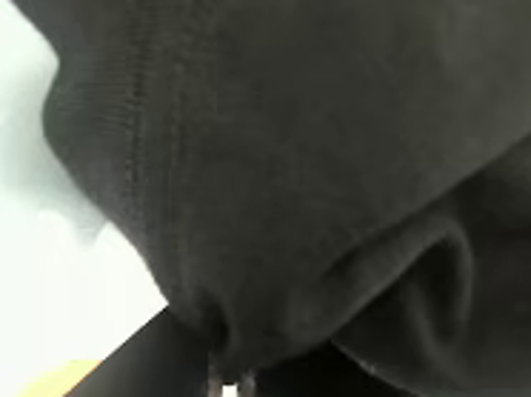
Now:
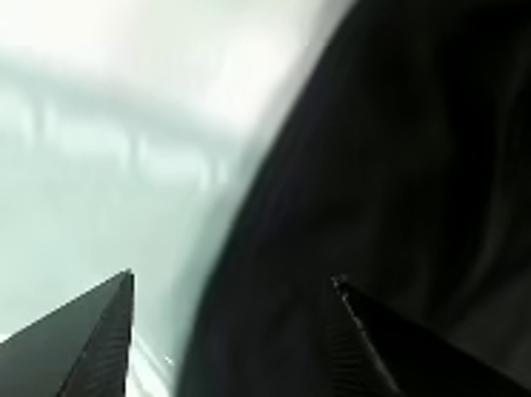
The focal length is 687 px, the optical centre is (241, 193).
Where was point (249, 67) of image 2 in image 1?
out of view
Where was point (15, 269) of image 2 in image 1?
out of view
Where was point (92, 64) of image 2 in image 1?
out of view
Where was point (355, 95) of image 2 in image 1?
out of view
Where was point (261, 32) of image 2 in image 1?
out of view
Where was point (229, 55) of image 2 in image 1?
out of view
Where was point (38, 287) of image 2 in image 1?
out of view
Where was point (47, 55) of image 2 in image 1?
out of view
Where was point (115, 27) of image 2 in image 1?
out of view
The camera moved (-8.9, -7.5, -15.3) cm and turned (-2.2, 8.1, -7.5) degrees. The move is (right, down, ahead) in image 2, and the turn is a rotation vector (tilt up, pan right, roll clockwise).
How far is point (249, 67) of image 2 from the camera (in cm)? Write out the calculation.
In image 1: out of view, so can't triangulate
Depth by eye ≈ 24.8 cm
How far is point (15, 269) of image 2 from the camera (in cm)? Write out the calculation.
In image 1: out of view, so can't triangulate
Depth by eye ≈ 22.8 cm
